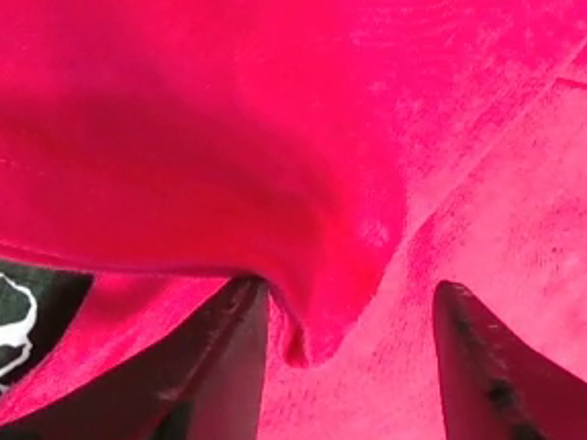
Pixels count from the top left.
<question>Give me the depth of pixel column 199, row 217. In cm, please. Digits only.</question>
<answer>14.6</answer>
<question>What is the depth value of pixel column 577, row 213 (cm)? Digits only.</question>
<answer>19.2</answer>
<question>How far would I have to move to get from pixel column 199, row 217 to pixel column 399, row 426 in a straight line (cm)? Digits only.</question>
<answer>10.8</answer>
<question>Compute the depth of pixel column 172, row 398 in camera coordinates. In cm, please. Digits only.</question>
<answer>8.9</answer>
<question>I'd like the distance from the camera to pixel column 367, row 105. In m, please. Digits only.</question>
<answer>0.147</answer>
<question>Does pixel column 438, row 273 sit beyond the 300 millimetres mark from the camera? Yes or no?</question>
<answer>no</answer>
